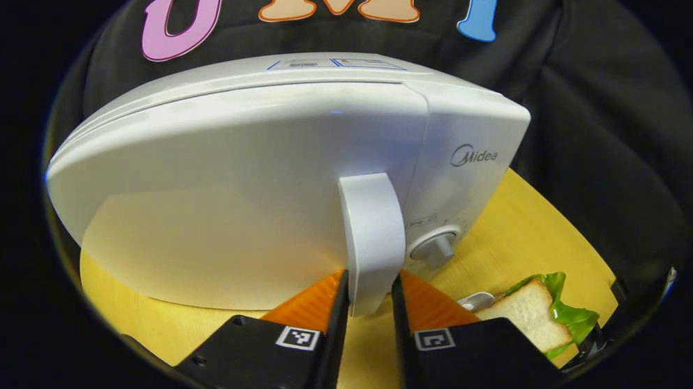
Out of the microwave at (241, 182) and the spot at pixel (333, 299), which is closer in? The microwave at (241, 182).
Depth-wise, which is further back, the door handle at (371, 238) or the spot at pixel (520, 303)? The spot at pixel (520, 303).
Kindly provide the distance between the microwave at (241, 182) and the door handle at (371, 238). 5.7 cm.
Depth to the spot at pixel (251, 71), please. 9.8 cm.
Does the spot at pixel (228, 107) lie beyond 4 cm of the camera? Yes.
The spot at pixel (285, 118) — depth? 6.8 cm.
